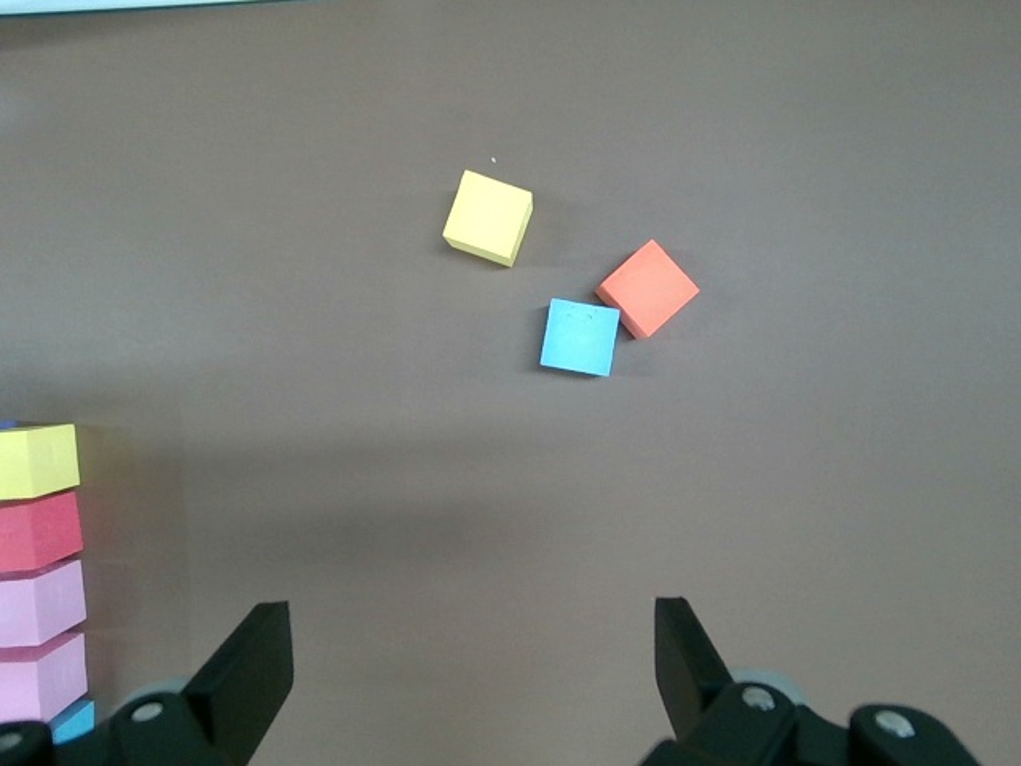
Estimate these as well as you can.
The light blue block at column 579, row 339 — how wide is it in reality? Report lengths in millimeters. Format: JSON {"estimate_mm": 59}
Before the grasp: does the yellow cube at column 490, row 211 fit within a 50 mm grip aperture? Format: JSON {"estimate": false}
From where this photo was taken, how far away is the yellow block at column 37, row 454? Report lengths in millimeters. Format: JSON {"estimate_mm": 572}
